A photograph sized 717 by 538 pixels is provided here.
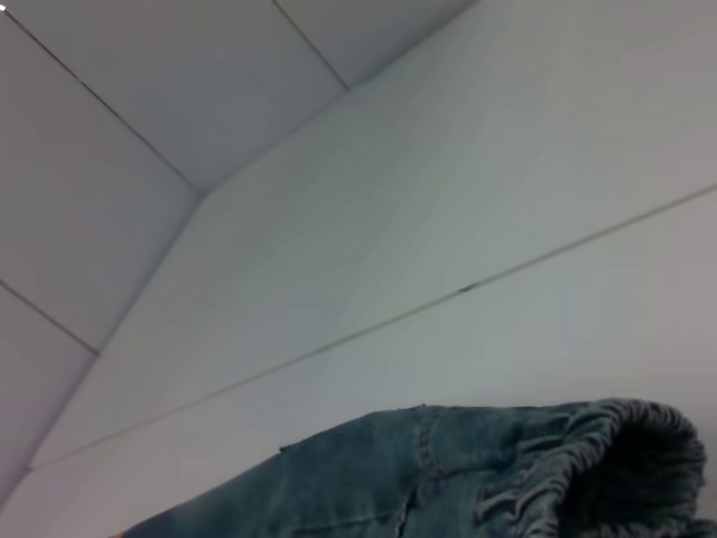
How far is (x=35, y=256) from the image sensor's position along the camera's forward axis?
0.98 metres

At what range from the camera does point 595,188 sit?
0.43m

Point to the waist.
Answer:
(605, 460)

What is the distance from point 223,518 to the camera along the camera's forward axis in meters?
0.44

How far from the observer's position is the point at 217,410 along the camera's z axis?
1.965ft

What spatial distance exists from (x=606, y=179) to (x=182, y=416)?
0.44 m

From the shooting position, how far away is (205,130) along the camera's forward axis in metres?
1.13

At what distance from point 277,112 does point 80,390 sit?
502mm

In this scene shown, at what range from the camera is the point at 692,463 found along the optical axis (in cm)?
24.5

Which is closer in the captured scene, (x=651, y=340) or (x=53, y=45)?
(x=651, y=340)

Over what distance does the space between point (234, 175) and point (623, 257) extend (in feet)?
3.00

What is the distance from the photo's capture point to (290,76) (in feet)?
3.31

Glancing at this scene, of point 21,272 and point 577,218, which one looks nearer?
point 577,218

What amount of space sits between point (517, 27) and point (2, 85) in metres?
0.75

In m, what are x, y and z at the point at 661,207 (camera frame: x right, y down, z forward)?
(0.163, -0.035, 0.377)

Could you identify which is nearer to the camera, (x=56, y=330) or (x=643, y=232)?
(x=643, y=232)

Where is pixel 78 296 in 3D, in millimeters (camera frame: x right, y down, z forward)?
(-424, 38, 1013)

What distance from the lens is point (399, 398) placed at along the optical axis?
16.70 inches
